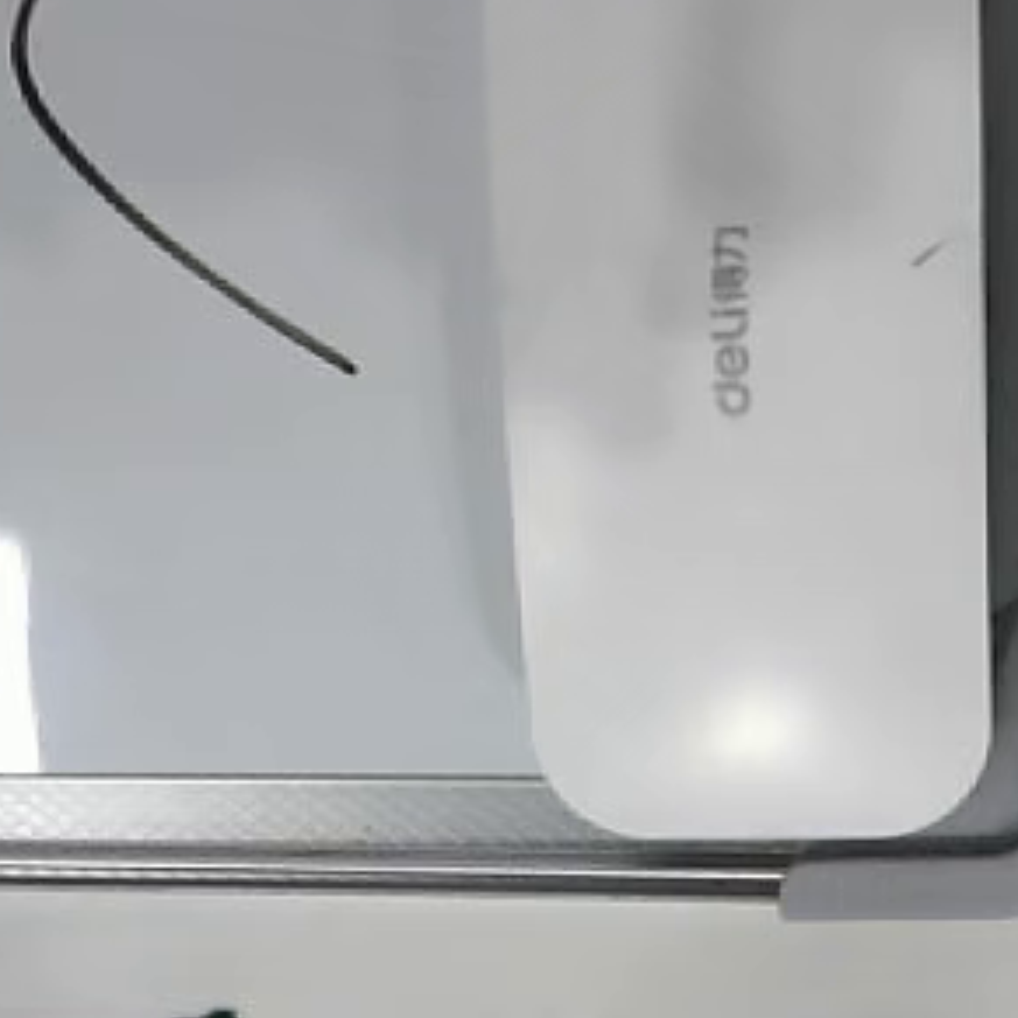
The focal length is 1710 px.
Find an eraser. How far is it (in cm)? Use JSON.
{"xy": [746, 439], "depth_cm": 20.8}
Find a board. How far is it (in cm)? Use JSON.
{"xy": [362, 582], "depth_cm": 25.3}
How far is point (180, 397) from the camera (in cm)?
25.4
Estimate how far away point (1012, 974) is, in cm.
25.6
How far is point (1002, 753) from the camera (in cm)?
23.4
